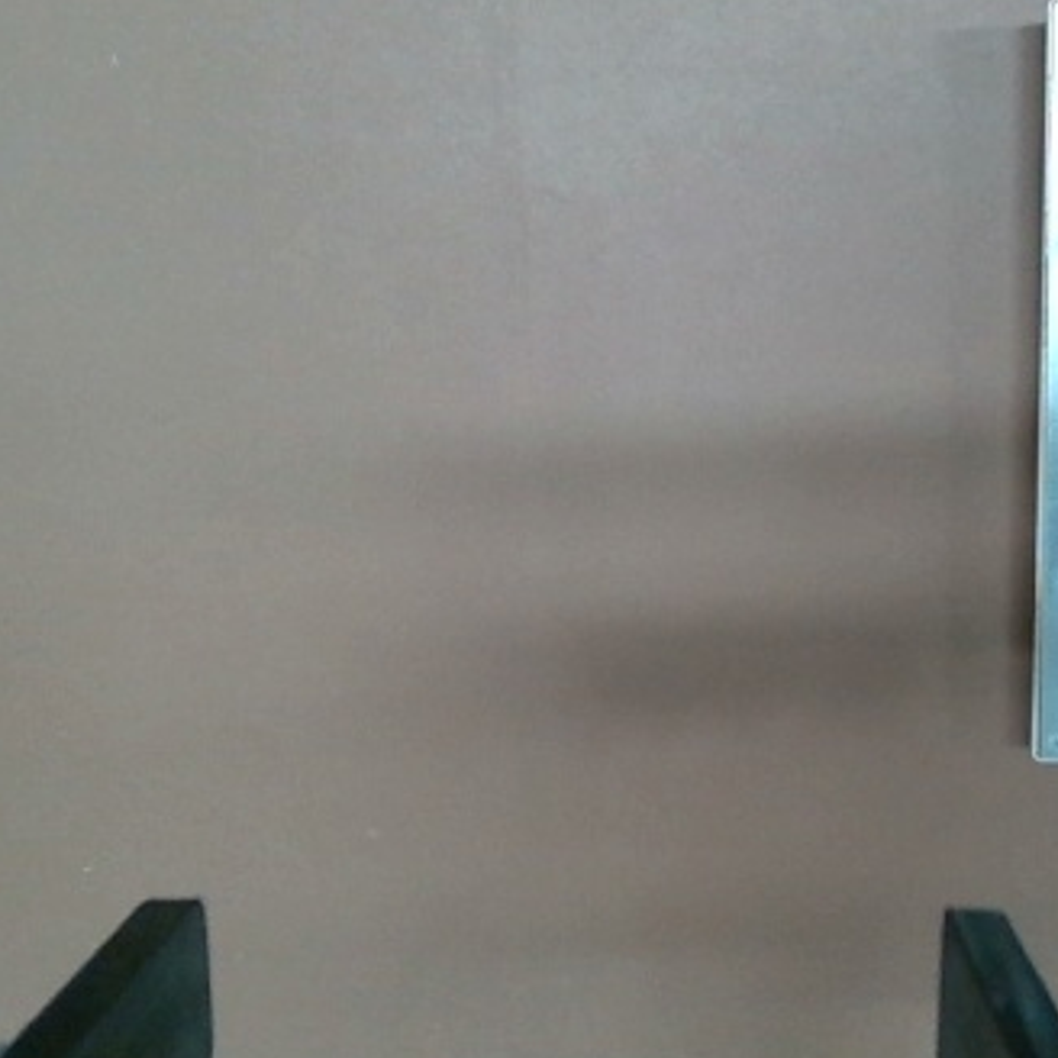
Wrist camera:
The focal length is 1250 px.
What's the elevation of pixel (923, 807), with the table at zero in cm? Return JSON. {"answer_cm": 0.0}
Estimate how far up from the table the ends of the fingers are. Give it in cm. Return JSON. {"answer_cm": 36.0}
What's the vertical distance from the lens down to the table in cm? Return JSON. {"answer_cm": 50.1}
